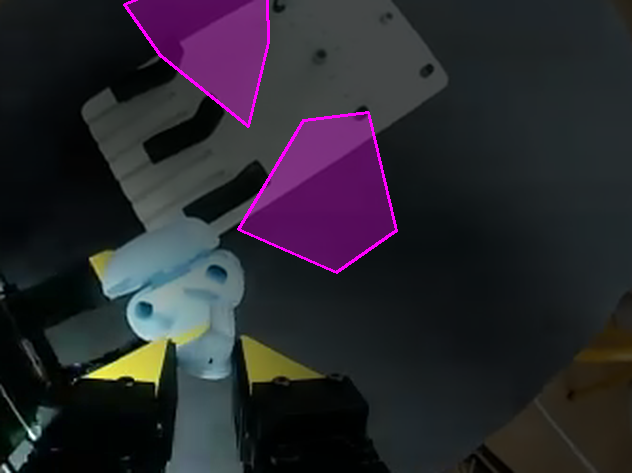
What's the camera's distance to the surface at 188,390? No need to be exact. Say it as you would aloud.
Thirty-two centimetres

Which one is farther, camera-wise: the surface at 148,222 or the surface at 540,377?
The surface at 540,377

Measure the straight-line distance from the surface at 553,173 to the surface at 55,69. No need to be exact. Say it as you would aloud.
Fifty-one centimetres

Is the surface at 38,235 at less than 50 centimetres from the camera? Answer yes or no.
Yes

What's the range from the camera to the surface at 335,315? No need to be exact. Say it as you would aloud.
Thirty-three centimetres

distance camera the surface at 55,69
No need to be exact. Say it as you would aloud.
Twenty-nine centimetres

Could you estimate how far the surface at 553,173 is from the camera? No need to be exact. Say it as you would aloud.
Thirty-seven centimetres

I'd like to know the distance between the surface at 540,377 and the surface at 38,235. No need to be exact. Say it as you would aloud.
Fifty-three centimetres

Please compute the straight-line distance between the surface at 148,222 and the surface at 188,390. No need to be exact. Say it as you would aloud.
Fifteen centimetres

